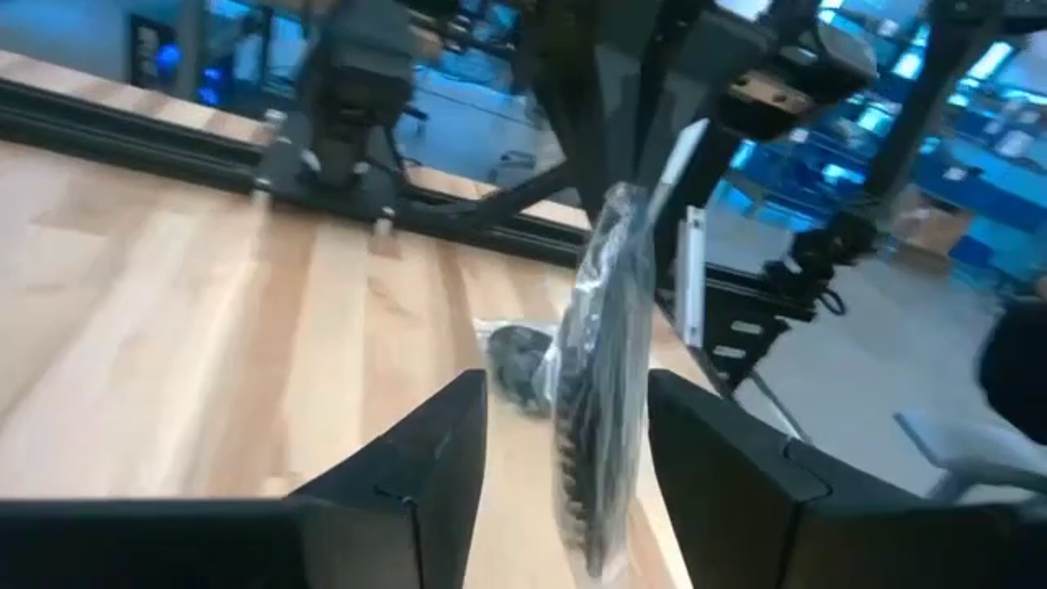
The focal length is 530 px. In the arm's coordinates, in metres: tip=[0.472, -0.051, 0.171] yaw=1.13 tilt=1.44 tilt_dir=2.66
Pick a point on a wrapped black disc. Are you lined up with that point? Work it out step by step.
Wrapped black disc: pixel (522, 364)
Spot straight below the gripper: (575, 391)
Gap right in the image ≈ 0.037 m (measured parallel to the ground, though from here the point appears left of the landing spot)
Gap up in the image ≈ 0.235 m
Image right, in the arm's axes = (cos(yaw), sin(yaw)) = (cos(1.13), sin(1.13)) = (0.427, 0.904)
Image up, in the arm's axes = (-sin(yaw), cos(yaw)) = (-0.904, 0.427)
Move = gap right · image right + gap up · image up = 0.037 · (0.427, 0.904) + 0.235 · (-0.904, 0.427) = (-0.197, 0.134) m
Target = tip + move = (0.472, -0.051) + (-0.197, 0.134) = (0.275, 0.083) m
Distance to move = √((-0.197)² + 0.134²) = 0.238 m
Lined up (within 0.02 m)? 0.238 ≥ 0.02, so no
